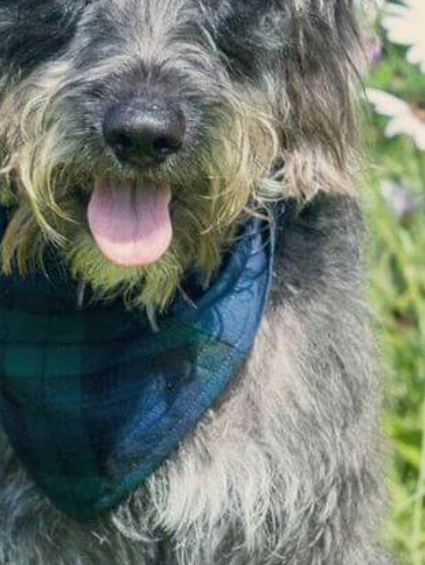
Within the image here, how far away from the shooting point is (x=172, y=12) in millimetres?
2954

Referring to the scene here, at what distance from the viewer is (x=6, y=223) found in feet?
10.5

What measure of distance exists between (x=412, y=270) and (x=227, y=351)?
153 cm

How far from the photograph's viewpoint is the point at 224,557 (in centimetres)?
320

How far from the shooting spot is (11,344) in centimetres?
315

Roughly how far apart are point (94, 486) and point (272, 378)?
1.18ft

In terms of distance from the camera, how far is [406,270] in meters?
4.52

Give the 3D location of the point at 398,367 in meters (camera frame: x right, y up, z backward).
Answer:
(0.49, -0.22, -4.76)

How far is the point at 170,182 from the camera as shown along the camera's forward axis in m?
2.89

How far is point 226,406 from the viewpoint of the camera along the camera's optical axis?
10.4 feet

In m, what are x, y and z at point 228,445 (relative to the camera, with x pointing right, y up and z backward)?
(0.03, -0.28, -3.16)

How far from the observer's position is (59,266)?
3.15 meters

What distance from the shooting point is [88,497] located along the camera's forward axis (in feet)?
10.2

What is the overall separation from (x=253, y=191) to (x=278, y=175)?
0.09 meters

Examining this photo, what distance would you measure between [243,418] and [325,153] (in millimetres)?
481

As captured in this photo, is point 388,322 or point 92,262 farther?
point 388,322

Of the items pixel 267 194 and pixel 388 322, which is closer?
pixel 267 194

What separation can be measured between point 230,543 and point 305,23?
0.91 meters

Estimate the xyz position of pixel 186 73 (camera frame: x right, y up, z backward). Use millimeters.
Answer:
(-41, 331, -2885)

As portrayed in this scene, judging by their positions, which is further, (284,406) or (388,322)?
(388,322)

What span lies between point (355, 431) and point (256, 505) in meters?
0.24
